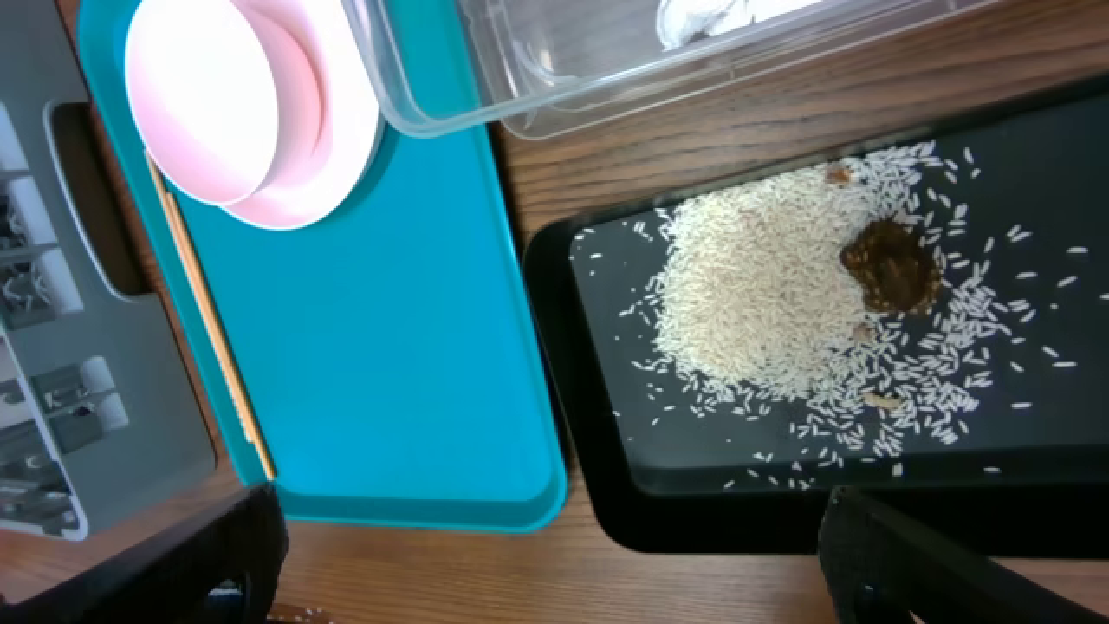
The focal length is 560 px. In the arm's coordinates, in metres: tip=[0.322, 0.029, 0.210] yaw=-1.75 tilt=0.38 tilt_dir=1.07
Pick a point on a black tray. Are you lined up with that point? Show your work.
Black tray: pixel (1037, 137)
Spot straight below the gripper: (702, 259)
Error right in the image ≈ 0.125 m
Error up in the image ≈ 0.060 m
Image right, in the arm's axes = (cos(yaw), sin(yaw)) = (cos(-1.75), sin(-1.75)) = (-0.178, -0.984)
Image up, in the arm's axes = (-sin(yaw), cos(yaw)) = (0.984, -0.178)
Move = error right * image right + error up * image up = 0.125 * (-0.178, -0.984) + 0.060 * (0.984, -0.178) = (0.037, -0.134) m
Goal = tip + move = (0.322, 0.029) + (0.037, -0.134) = (0.359, -0.105) m
Distance to move = sqrt(0.037^2 + (-0.134)^2) = 0.139 m
Lined up (within 0.02 m)? 0.139 >= 0.02, so no
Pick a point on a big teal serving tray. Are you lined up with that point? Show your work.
Big teal serving tray: pixel (371, 302)
Spot straight below the gripper: (702, 259)
Error right in the image ≈ -0.214 m
Error up in the image ≈ -0.050 m
Image right, in the arm's axes = (cos(yaw), sin(yaw)) = (cos(-1.75), sin(-1.75)) = (-0.178, -0.984)
Image up, in the arm's axes = (-sin(yaw), cos(yaw)) = (0.984, -0.178)
Move = error right * image right + error up * image up = -0.214 * (-0.178, -0.984) + (-0.050) * (0.984, -0.178) = (-0.011, 0.219) m
Goal = tip + move = (0.322, 0.029) + (-0.011, 0.219) = (0.311, 0.248) m
Distance to move = sqrt((-0.011)^2 + 0.219^2) = 0.219 m
Lined up (within 0.02 m)? 0.219 >= 0.02, so no
